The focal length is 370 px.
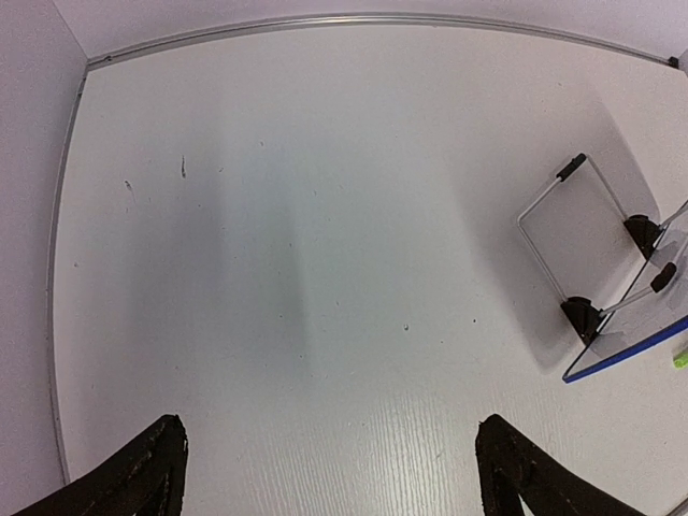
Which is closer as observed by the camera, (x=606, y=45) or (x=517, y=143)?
(x=517, y=143)

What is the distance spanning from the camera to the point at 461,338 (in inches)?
12.01

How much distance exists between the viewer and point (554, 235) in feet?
1.11

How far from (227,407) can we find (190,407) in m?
0.03

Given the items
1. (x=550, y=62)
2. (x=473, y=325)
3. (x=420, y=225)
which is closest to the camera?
(x=473, y=325)

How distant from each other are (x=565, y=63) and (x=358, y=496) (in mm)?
604

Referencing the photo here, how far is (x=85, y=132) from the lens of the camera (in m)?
0.35

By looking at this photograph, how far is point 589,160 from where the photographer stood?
0.37m

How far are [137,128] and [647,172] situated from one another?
2.170ft

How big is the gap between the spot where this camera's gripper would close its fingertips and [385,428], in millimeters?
215

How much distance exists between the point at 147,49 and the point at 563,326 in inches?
23.55

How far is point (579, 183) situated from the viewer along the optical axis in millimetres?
359

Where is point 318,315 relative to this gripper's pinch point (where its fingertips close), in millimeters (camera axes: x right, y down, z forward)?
(-14, 2, 212)

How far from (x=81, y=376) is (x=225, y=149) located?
0.877 feet

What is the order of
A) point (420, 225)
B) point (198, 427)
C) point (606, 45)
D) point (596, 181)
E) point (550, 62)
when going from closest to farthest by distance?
1. point (198, 427)
2. point (420, 225)
3. point (596, 181)
4. point (550, 62)
5. point (606, 45)

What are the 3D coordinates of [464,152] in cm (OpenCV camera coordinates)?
(13.7, -10.4, 35.9)

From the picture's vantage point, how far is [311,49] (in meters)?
0.39

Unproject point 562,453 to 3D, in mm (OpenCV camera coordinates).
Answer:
(225, 199, 275)

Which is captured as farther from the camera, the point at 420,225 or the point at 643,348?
the point at 420,225

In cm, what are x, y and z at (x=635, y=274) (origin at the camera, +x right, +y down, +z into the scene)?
(35.6, 2.8, 33.1)

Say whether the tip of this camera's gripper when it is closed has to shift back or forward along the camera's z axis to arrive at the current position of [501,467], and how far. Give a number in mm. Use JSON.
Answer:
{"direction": "back", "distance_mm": 17}

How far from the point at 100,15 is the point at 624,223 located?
2.358ft

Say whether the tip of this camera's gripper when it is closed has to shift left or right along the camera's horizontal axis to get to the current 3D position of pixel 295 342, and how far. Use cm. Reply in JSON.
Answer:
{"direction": "left", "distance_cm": 3.3}

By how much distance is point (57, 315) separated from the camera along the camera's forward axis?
0.29m

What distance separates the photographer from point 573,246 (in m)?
0.34

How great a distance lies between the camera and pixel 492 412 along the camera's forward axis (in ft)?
0.94

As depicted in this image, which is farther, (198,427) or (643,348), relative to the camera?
(198,427)
